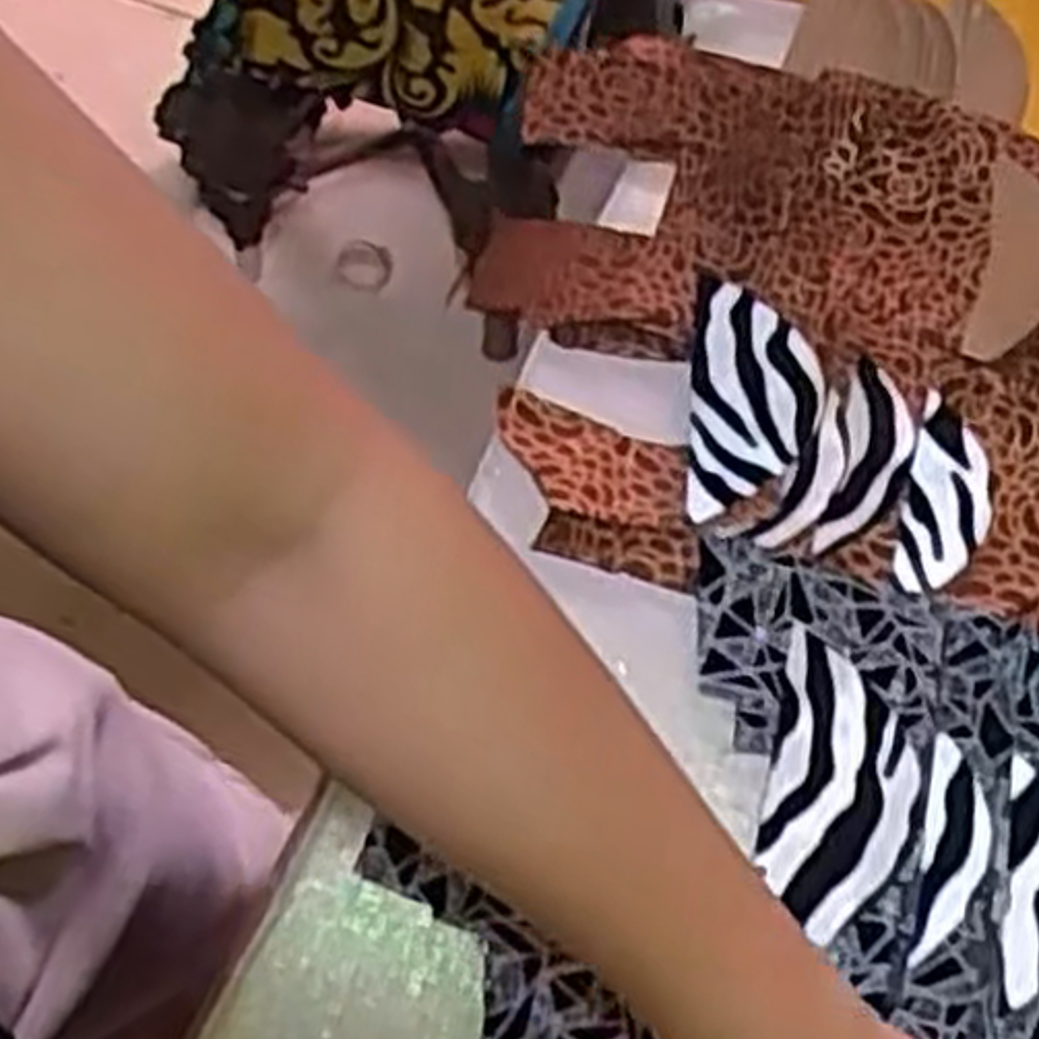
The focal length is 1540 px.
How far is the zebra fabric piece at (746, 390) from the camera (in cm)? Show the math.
Opposite edges: (712, 281), (706, 527)
True size ≈ 9.7 cm
Size in pixels = √((712 - 706)² + (527 - 281)²) = 246 px
Distance = focal length · true size / size in pixels = 1540 · 9.7 / 246 = 60.7 cm
